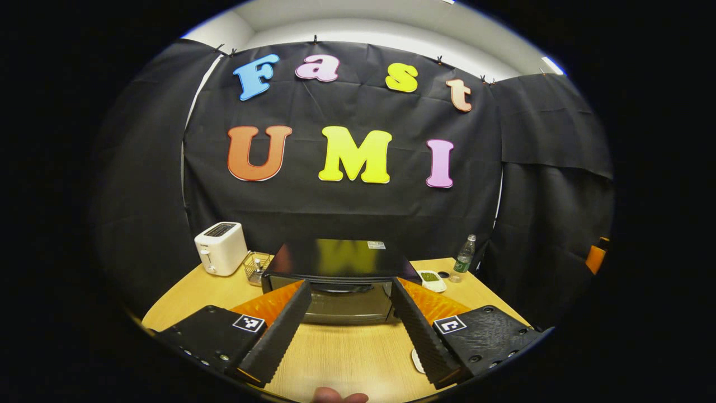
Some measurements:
* **the spot at pixel [241, 201] to the spot at pixel [343, 272] depth separation (millimetres):** 360
* **nearest to cam (the spot at pixel [382, 206]|the spot at pixel [269, 317]):** spot at pixel [269, 317]
* **the spot at pixel [319, 304] distance from lens (millimetres):** 330
* **distance camera to the spot at pixel [302, 132] (millimetres):** 733
* **Distance (the spot at pixel [269, 317], the spot at pixel [302, 132]) (millimetres):** 823
* **the spot at pixel [241, 98] z-depth (millimetres):** 602
